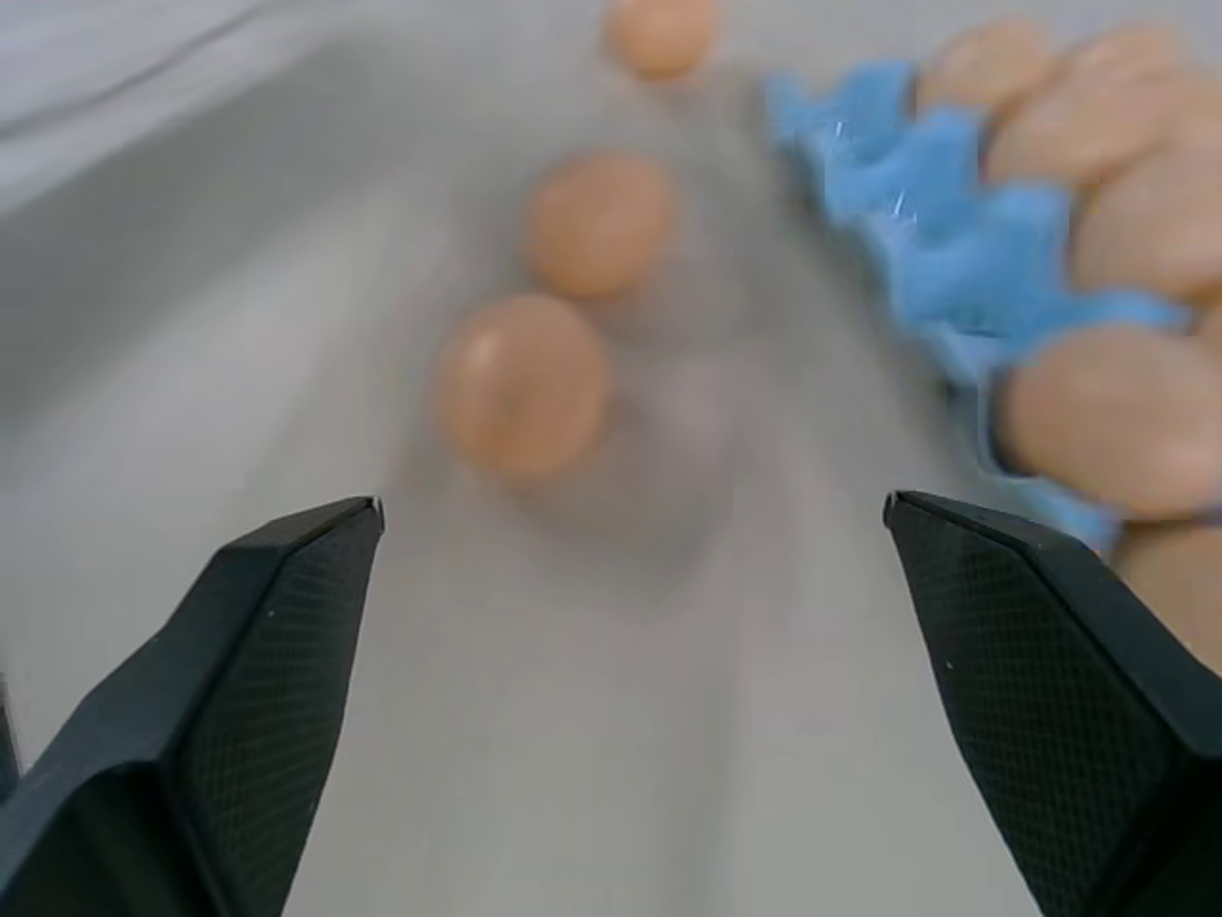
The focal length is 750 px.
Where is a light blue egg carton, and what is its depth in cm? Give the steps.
Pixel: (965, 253)
Opposite edges: (913, 339), (1060, 189)
Size in the image = √((1060 − 913)² + (339 − 189)²) = 210 px
Actual size ≈ 5.8 cm
Depth = focal length × actual size / size in the image = 750 × 5.8 / 210 = 20.7 cm
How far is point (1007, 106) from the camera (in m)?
0.23
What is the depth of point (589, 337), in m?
0.18
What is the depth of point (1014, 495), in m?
0.18
